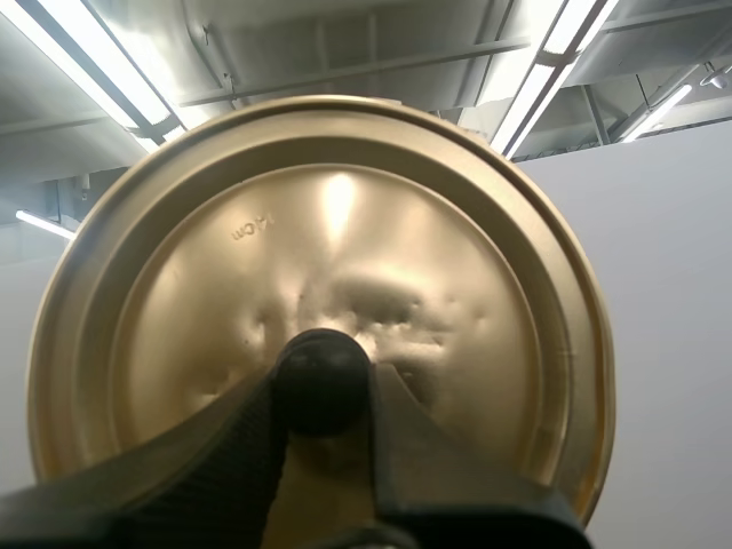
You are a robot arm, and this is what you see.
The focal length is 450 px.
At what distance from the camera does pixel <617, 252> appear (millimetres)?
392 millimetres

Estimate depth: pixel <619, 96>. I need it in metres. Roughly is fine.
3.64 metres

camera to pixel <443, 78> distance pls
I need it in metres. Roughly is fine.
2.35 metres

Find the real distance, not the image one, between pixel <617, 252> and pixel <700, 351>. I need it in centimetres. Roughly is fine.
10 centimetres

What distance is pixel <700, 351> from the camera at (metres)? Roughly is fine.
0.37 metres

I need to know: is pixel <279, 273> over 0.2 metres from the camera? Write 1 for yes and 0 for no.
0

